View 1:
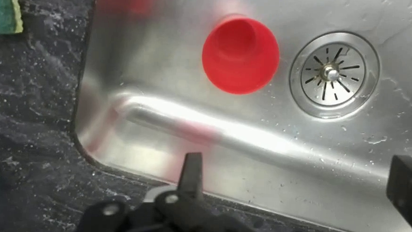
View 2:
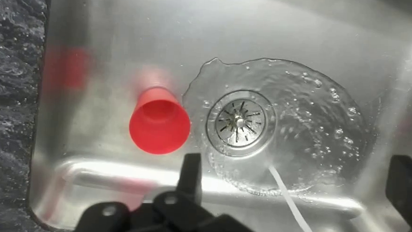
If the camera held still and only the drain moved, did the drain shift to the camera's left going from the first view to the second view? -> yes
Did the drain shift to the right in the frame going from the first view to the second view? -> no
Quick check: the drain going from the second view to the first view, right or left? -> right
